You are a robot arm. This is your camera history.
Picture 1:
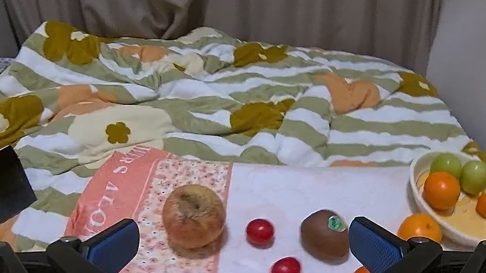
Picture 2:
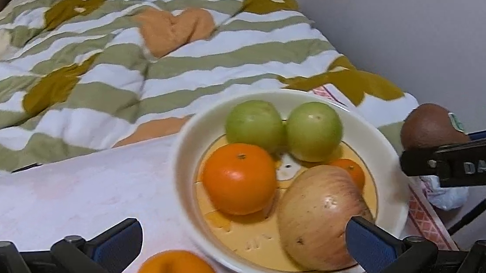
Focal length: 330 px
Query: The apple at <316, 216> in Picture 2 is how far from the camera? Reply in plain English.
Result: About 19.8 centimetres from the camera.
